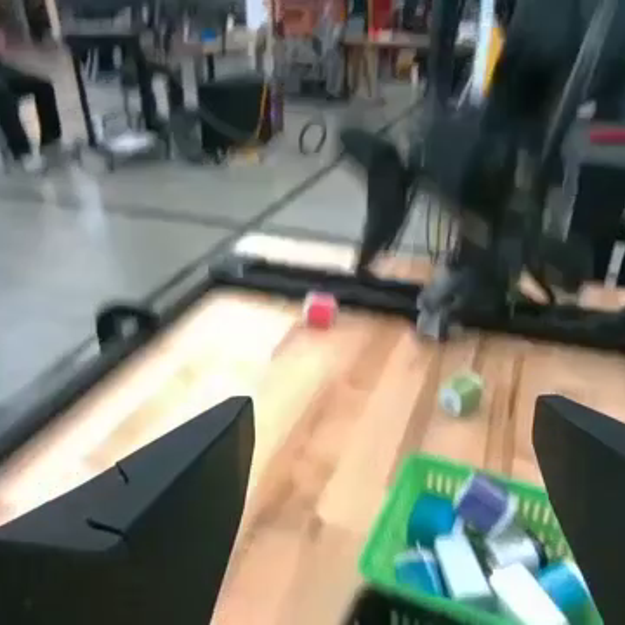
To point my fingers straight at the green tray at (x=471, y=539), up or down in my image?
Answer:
down
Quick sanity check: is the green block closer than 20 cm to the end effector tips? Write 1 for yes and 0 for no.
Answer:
0
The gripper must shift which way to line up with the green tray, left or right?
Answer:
right
